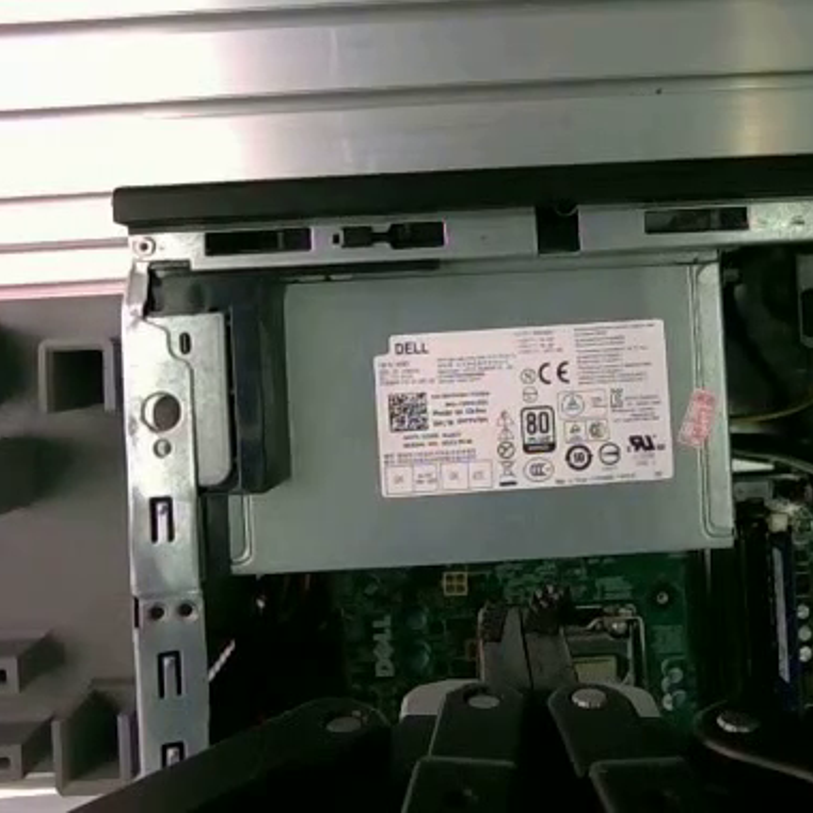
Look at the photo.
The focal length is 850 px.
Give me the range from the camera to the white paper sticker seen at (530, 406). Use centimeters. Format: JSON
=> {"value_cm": 22.3}
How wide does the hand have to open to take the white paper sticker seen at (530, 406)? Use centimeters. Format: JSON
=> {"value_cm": 4.1}
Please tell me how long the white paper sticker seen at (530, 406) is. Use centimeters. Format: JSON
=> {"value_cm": 7.7}
